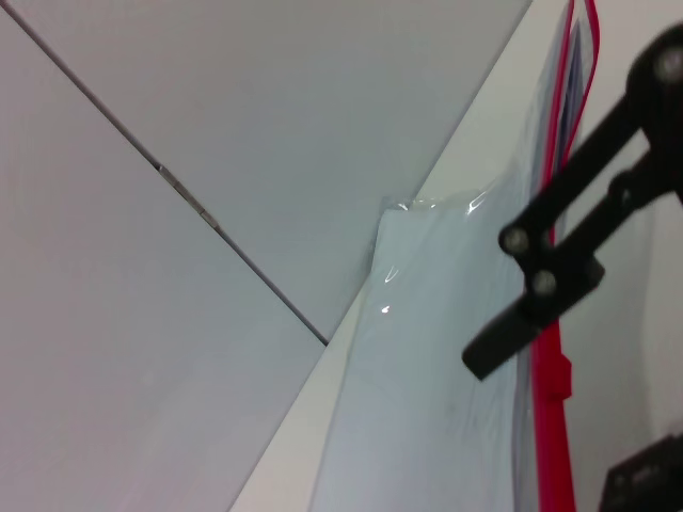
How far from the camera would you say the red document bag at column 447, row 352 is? Around 0.358 m
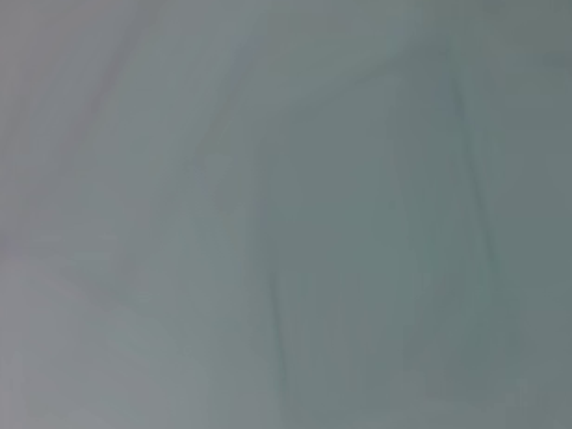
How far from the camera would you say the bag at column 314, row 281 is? Around 0.281 m
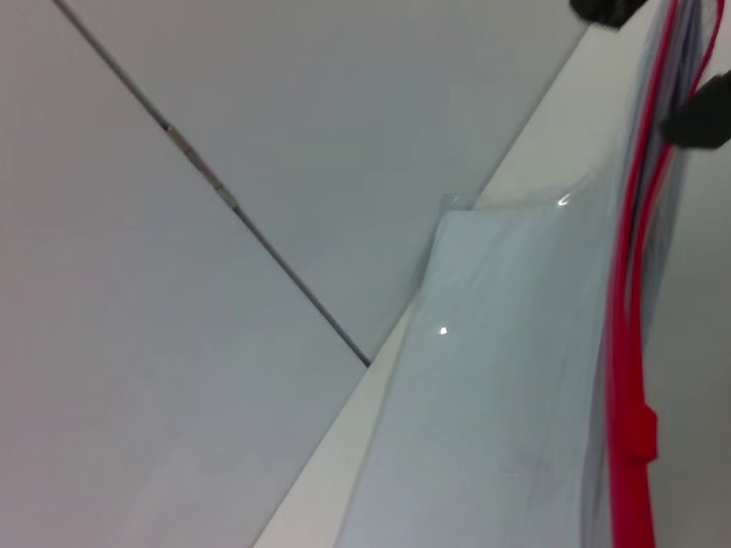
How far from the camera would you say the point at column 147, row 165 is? Around 0.325 m
